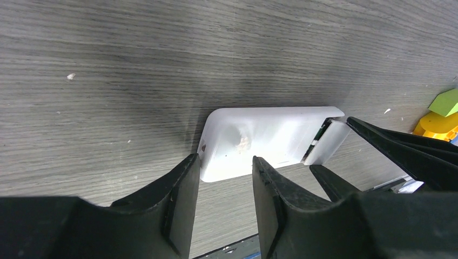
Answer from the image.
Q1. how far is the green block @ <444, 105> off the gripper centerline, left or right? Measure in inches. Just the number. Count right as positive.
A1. +12.2

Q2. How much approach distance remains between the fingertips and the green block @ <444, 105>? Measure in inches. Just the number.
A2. 6.1

